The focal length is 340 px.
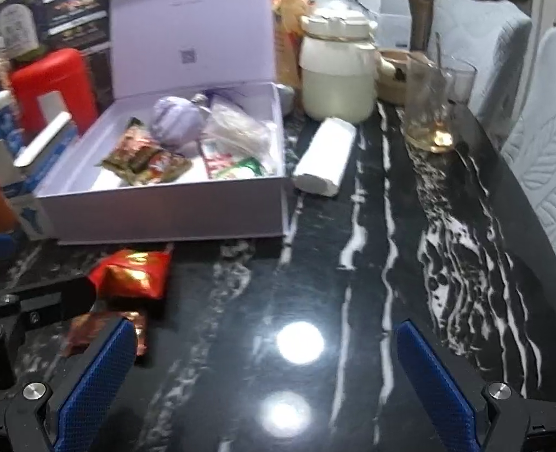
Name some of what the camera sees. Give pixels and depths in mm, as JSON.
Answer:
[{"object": "box", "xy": [170, 209], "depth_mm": 259}, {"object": "bright red packet", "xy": [132, 272], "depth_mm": 218}, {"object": "white roll", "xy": [327, 157], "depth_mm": 332}]

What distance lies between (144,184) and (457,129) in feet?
1.166

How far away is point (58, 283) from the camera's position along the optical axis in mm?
117

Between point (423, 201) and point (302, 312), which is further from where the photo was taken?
point (423, 201)

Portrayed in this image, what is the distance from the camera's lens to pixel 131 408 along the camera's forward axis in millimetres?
173

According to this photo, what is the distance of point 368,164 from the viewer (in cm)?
36.0

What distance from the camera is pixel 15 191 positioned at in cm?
24.5

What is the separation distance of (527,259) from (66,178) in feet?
1.476

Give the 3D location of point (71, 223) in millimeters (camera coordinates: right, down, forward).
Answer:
(-187, -2, 265)

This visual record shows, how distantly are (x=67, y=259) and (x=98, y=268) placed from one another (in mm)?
79

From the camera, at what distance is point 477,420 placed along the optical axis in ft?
0.200

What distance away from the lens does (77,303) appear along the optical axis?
0.121 meters

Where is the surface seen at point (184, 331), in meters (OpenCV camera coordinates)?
(-0.064, 0.072, 0.217)

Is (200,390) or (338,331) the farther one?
(338,331)

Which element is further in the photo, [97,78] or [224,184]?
[97,78]

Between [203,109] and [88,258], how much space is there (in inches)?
8.31

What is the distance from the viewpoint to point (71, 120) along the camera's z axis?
322 mm

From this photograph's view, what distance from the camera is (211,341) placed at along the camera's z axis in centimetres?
21.2
